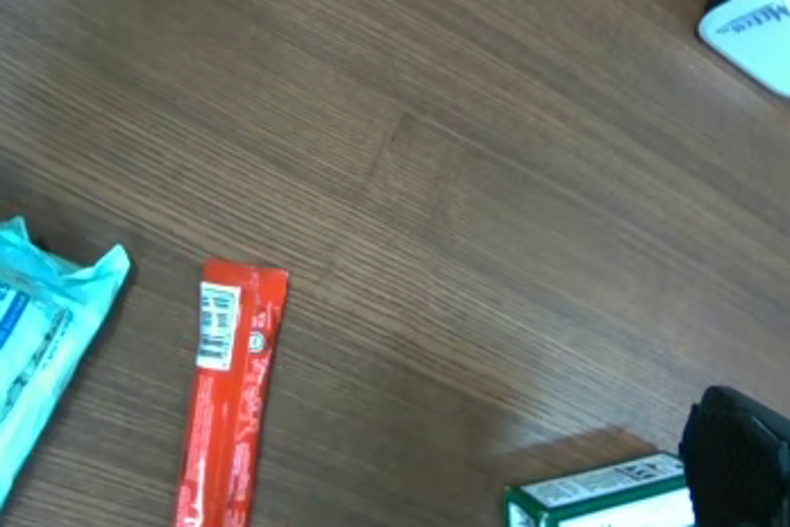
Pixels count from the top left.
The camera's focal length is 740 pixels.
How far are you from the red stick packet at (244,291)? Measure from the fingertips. roughly 204 millimetres
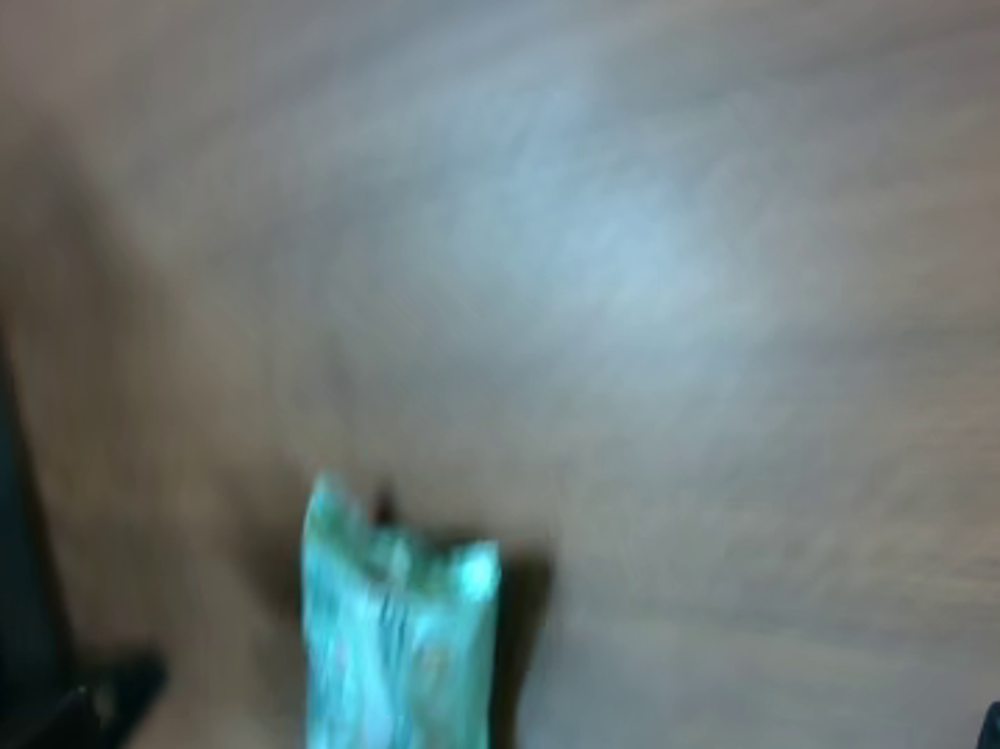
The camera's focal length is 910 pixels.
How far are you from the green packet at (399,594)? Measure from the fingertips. roughly 185 millimetres
